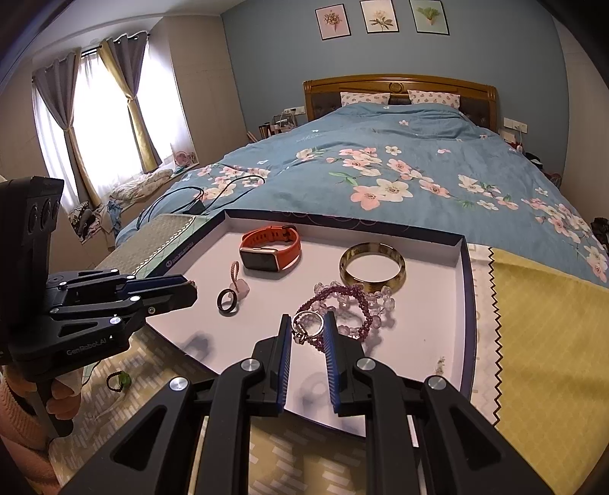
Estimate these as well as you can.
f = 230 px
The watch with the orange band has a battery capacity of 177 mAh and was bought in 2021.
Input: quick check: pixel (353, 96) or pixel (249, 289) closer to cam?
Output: pixel (249, 289)
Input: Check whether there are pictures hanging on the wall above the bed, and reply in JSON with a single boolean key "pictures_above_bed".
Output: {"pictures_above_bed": true}
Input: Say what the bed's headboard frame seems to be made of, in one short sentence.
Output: The headboard frame seems to be made of wood.
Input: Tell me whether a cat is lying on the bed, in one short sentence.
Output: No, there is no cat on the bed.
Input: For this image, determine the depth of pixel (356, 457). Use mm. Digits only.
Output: 98
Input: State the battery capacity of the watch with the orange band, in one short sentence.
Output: The watch's battery capacity is 177 mAh.
